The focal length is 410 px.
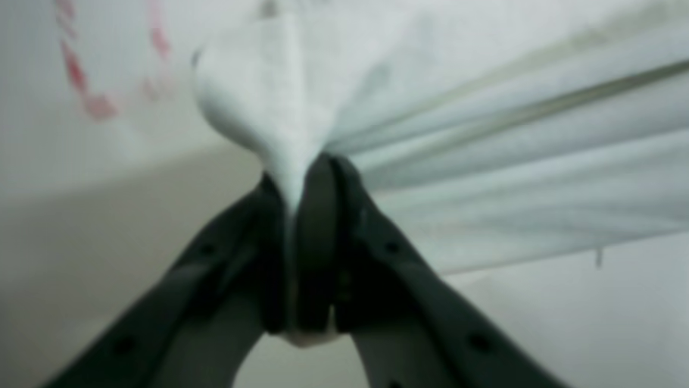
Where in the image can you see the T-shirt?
(540, 120)

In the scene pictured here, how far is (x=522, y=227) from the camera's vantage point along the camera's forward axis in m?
0.20

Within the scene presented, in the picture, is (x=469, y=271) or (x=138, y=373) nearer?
(x=138, y=373)

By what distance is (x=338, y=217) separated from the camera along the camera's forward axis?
9.8cm

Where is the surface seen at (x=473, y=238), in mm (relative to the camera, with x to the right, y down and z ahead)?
(62, 22, 206)

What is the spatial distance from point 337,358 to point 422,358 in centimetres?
18.6

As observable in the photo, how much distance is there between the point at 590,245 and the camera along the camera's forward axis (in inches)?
8.06

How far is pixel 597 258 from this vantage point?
0.21 m

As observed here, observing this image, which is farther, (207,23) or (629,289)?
(207,23)

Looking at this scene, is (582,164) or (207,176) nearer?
(582,164)

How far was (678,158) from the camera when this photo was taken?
191 mm

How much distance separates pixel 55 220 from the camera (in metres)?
0.31

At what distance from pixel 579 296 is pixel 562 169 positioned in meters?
0.07

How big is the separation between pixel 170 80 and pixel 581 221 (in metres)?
0.27

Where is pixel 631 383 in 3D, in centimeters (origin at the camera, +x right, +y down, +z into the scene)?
(13.7, 9.1, 20.5)

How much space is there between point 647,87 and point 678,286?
0.10m

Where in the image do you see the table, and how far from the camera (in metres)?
(42, 234), 0.310 metres

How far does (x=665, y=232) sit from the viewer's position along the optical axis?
19.9 centimetres

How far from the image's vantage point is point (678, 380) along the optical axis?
0.20m
